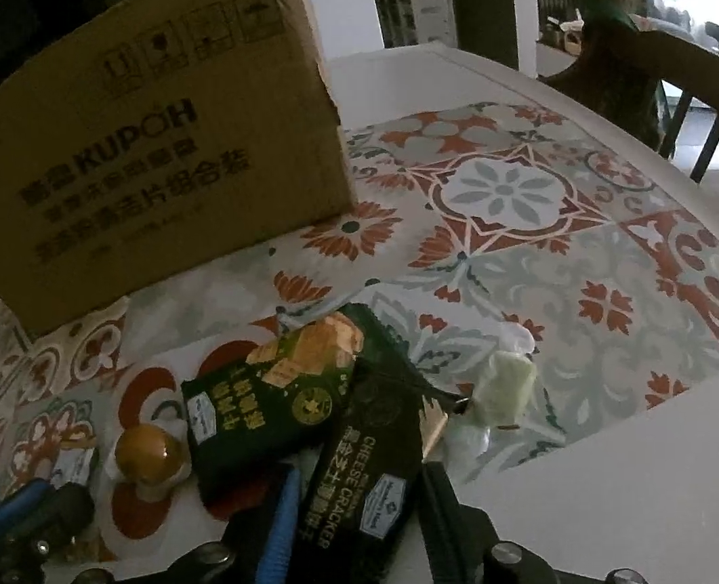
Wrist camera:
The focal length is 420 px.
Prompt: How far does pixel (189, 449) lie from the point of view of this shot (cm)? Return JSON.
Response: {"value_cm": 13.6}

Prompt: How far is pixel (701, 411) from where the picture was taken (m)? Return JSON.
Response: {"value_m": 0.113}

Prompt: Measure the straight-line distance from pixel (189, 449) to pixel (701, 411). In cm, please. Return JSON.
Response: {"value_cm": 19.4}

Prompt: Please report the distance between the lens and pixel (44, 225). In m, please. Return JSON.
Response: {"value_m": 0.176}

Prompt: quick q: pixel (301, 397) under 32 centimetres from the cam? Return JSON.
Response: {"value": true}

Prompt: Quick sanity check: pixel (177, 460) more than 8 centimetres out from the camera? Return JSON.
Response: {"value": true}

